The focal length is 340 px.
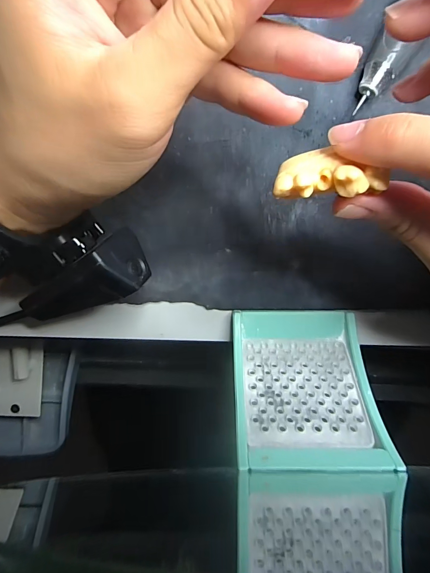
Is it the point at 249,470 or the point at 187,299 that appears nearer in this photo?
the point at 249,470

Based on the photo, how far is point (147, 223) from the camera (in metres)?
0.21

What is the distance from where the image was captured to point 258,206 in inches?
8.25

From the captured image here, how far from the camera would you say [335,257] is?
213 mm

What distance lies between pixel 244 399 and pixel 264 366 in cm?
2.4

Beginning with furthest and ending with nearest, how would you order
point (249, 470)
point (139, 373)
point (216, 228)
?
point (139, 373) → point (216, 228) → point (249, 470)

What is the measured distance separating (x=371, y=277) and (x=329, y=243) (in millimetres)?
33

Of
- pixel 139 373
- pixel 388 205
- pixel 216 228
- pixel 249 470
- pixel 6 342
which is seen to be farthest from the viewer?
pixel 139 373

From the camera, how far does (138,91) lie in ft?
0.30

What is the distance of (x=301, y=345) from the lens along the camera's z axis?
21.4 cm

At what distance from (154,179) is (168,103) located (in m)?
0.11

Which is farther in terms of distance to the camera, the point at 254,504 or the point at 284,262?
the point at 284,262

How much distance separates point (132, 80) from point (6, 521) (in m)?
0.32

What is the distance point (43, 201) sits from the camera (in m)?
0.12

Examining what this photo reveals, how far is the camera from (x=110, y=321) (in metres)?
0.22

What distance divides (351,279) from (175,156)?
0.13 metres

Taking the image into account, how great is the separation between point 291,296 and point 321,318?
0.076ft

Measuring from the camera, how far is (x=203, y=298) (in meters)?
0.22

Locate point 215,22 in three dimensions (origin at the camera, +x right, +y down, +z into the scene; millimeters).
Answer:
(0, -72, 89)

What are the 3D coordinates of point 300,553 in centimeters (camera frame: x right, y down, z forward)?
(4.0, 12.3, 16.5)

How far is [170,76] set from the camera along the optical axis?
3.68 inches

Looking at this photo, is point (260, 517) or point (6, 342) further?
point (6, 342)

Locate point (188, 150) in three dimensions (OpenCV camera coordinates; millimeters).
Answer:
(-16, -84, 206)
